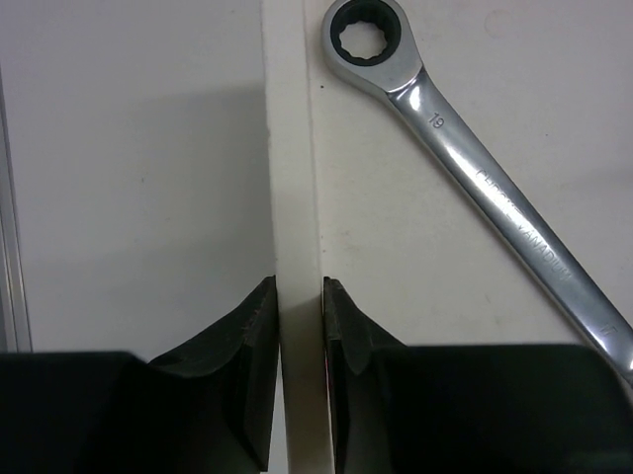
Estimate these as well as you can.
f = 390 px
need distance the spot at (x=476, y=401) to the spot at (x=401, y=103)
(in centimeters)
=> 14.2 cm
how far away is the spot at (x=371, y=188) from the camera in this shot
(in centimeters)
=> 16.2 cm
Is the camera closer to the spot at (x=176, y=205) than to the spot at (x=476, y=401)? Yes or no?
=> no
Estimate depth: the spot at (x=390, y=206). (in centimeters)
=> 16.2 cm
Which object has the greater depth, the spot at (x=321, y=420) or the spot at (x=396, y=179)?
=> the spot at (x=396, y=179)
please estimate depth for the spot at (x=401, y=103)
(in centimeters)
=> 15.5 cm
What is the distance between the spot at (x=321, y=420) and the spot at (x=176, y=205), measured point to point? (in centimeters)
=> 33.6 cm
